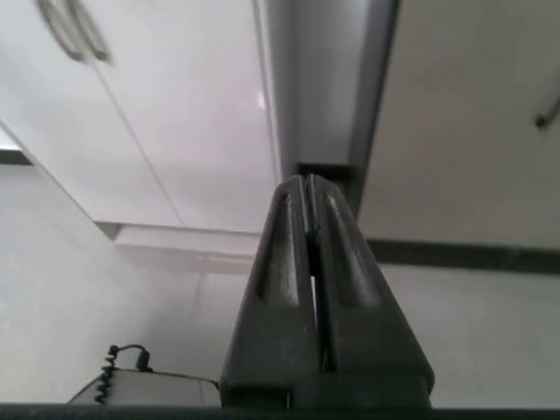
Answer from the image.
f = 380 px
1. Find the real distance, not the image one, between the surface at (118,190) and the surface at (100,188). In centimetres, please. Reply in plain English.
About 5.3 cm apart.
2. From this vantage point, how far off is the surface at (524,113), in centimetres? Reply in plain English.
I'd estimate 68.3 cm.
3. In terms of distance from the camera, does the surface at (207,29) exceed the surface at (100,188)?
No
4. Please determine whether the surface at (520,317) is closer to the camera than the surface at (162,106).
No
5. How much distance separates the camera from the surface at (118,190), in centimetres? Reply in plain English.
Approximately 110.7 cm.
